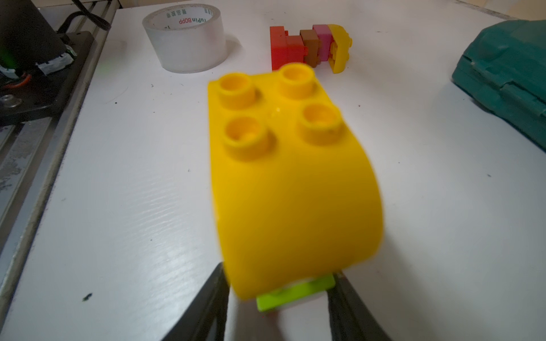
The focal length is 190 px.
[request] Dragging the mouse pointer from the tape roll near (x=192, y=32) to the yellow curved lego brick near (x=342, y=43) in this image, which way would it move, right or left?
[reply] Right
[request] If the arm must stay on the far side of the tape roll near (x=192, y=32) from the yellow curved lego brick near (x=342, y=43), which side of the tape roll near (x=192, y=32) should it be on, left or right?
[reply] Left
